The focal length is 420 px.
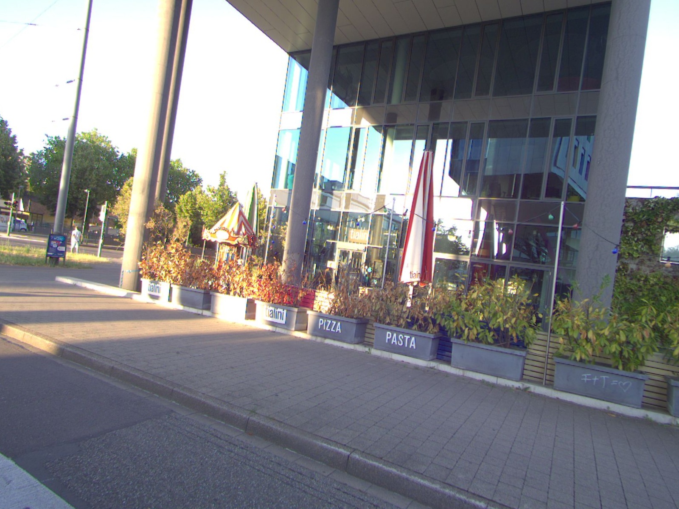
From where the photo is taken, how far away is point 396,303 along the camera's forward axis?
23.2 ft

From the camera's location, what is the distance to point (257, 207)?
1560 centimetres

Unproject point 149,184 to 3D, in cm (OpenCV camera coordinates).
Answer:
(-522, -185, 1150)

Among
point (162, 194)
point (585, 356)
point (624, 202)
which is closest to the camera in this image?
point (585, 356)

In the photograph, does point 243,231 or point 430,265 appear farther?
point 243,231

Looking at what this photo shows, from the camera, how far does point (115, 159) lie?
7012cm

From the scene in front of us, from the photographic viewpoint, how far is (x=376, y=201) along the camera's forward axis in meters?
16.8

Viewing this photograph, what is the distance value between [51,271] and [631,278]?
72.3 ft

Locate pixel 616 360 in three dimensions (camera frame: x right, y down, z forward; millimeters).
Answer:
(3562, 1315, 5383)

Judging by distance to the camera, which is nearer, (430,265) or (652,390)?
(652,390)

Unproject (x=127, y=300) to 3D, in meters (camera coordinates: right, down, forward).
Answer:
(-5.00, 1.05, 9.78)

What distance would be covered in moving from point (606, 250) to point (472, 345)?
10.7 feet

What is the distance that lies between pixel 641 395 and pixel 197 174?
8036 cm

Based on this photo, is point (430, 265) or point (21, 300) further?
point (430, 265)

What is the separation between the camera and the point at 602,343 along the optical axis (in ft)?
17.2

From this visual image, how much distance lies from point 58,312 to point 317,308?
4595 mm

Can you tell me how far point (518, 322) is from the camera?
581cm

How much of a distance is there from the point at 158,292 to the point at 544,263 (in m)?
11.6

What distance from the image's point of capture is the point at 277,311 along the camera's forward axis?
7.81 m

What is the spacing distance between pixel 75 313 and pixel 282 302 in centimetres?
369

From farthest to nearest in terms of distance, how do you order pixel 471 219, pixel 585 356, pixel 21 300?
1. pixel 471 219
2. pixel 21 300
3. pixel 585 356

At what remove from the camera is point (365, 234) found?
56.6 feet

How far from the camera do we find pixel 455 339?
22.1 feet
